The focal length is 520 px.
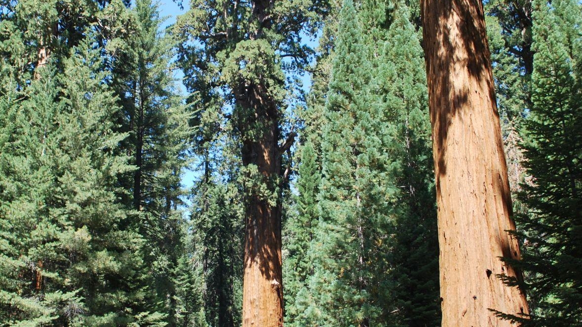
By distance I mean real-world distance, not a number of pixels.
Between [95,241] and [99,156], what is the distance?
2.54 m

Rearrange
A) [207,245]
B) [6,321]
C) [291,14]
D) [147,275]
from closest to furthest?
[6,321] < [147,275] < [291,14] < [207,245]

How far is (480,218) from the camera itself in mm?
4751

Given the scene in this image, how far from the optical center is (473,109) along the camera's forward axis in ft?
16.7

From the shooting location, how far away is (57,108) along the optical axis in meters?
15.9

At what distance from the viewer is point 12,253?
13.6 metres

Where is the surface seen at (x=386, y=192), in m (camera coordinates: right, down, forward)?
(2.19, 0.67, 12.41)

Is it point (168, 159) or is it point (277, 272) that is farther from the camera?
point (168, 159)

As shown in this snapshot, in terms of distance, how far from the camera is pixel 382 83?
14.4 metres

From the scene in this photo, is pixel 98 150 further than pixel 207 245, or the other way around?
pixel 207 245

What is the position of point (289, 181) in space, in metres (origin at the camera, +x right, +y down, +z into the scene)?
(-0.13, 0.83, 23.55)

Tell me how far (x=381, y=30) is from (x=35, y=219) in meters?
12.6

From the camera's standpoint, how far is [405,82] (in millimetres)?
13759

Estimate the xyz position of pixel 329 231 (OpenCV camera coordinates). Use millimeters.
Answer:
(979, 1797, 13983)

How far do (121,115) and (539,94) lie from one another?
1681 cm

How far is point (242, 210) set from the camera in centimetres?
2093

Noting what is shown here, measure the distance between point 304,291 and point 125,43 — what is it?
38.9 ft

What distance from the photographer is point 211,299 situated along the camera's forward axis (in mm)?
44568

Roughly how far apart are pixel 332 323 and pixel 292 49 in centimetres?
1207

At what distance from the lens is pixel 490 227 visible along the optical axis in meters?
4.73

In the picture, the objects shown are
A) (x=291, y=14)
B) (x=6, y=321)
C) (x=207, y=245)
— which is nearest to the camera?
(x=6, y=321)

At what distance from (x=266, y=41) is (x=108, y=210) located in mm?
8241

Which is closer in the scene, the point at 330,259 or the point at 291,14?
the point at 330,259
